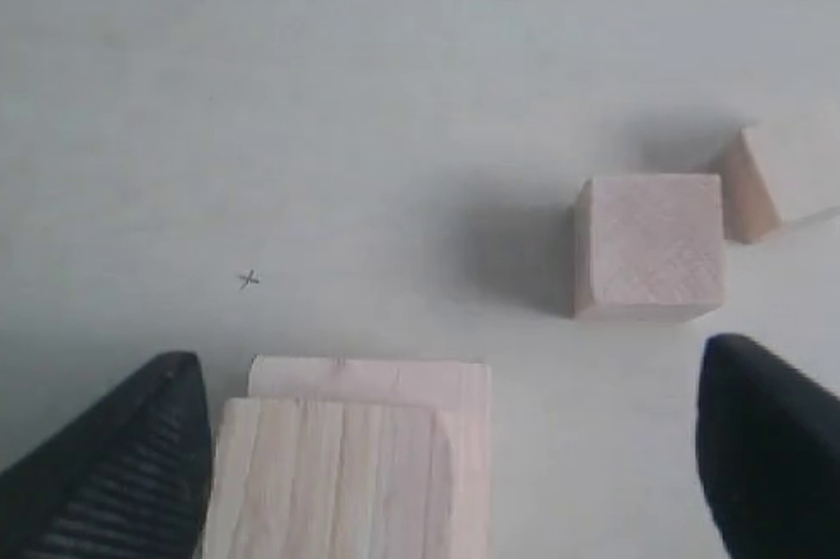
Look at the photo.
The smallest cube at (794, 170): nearer than 50 cm to the end effector's fingertips? (Y/N)
Y
